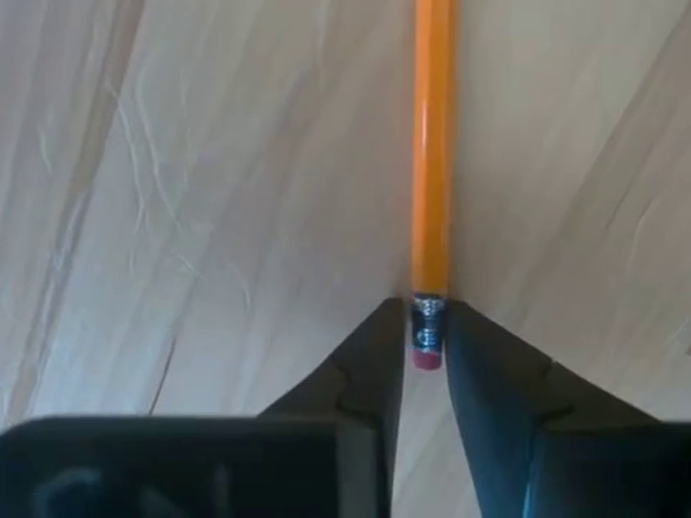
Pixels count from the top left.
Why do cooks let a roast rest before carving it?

Resting helps the meat hold on to its juices when it is cut.

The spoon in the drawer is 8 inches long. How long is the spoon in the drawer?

8 inches

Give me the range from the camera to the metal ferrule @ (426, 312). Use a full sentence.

Relative to the camera, the metal ferrule @ (426, 312) sits at a depth of 9.1 cm.

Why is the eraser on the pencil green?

The eraser isn't green; it is a pinkish red.

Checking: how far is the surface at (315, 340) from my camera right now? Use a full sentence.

The range from the camera to the surface at (315, 340) is 9.3 cm.

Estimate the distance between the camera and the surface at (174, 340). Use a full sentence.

The surface at (174, 340) appears at a camera distance of 9.6 cm.

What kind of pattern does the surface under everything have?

Pale wood grain with darker streaks

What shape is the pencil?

It is long, thin and straight.

